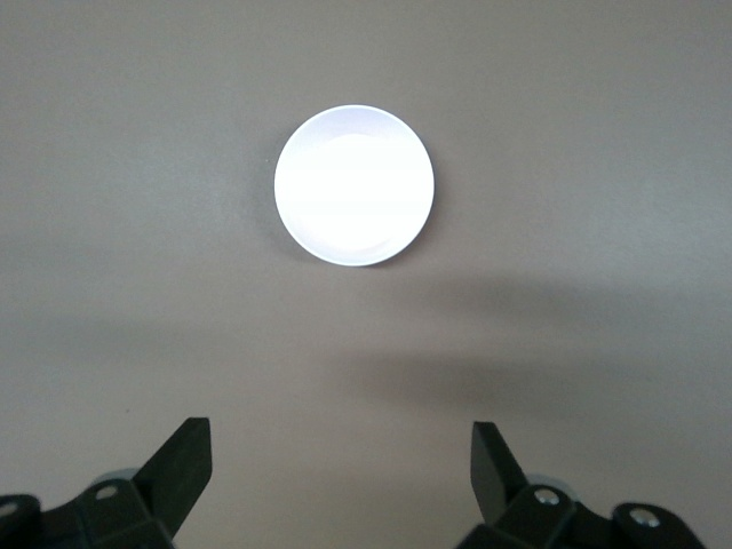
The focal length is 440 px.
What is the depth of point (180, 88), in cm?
37.3
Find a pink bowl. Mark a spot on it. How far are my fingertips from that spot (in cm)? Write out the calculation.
Where the fingertips would meet: at (341, 447), depth ≈ 16.4 cm
Pink bowl: at (355, 187), depth ≈ 37.2 cm
Ahead = object depth − fingertip depth = 37.2 − 16.4 = 20.8 cm
Right of the fingertips ≈ -0.2 cm
Down from the fingertips ≈ -14.0 cm
Total distance = √(ahead² + right² + down²) = √(20.8² + (-0.2)² + (-14.0)²) = 25.1 cm
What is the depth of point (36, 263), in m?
0.390
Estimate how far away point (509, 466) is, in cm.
12.1
